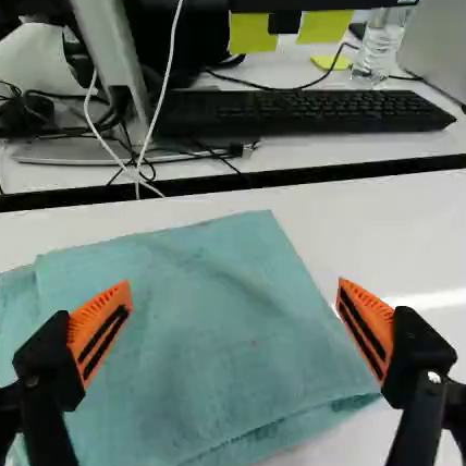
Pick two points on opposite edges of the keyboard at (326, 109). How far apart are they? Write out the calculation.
True span ≈ 42.3 cm
Opposite edges: (159, 116), (434, 105)
Span in the image = sqrt((434 - 159)^2 + (116 - 105)^2) = 275 px
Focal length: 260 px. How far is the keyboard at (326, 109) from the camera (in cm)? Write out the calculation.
Distance = focal length * true span / span in the image = 260 * 42.3 / 275 = 40.0 cm
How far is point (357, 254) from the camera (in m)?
0.259
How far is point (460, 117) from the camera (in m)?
0.421
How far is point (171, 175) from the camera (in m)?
0.329
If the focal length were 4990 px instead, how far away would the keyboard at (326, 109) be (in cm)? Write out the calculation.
Distance = focal length * true span / span in the image = 4990 * 42.3 / 275 = 767.6 cm
